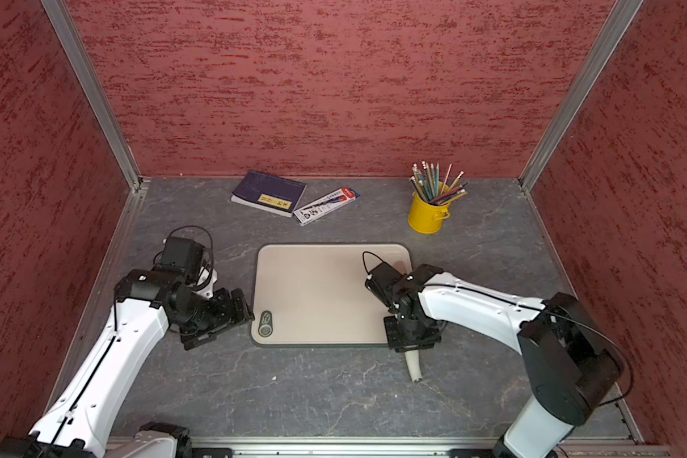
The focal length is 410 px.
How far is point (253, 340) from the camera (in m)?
0.91
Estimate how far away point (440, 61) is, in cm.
97.0
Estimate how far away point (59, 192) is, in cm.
91.3
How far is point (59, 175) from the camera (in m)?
0.91
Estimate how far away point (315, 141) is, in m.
1.17
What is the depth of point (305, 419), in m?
0.82
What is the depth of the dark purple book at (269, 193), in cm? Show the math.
Edges: (238, 185), (300, 201)
Actual span: about 18.9 cm
Span in pixels = sqrt((300 - 238)^2 + (201 - 185)^2) = 64 px
Depth = focal length * actual span / span in pixels = 410 * 18.9 / 64 = 121.1 cm
